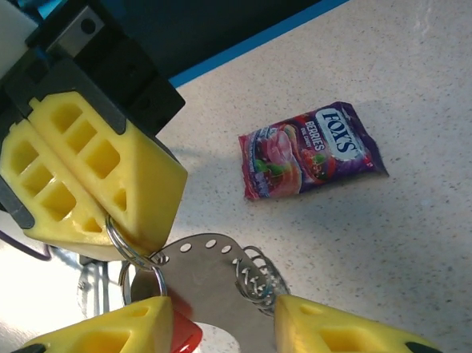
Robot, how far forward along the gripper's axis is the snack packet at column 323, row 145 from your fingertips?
~0.288m
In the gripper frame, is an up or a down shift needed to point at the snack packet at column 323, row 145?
down
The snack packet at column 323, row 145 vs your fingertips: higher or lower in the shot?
higher
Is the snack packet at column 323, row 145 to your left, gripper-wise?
no
